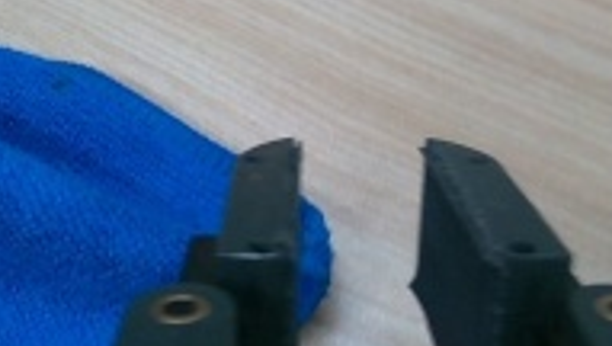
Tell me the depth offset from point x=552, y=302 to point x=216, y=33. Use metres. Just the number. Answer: 0.109
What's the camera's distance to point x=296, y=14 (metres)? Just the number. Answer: 0.185
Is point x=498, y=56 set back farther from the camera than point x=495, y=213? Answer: yep
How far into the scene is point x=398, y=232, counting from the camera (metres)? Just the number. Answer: 0.152
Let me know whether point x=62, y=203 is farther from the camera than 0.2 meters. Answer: nope
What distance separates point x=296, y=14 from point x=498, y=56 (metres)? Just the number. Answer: 0.054
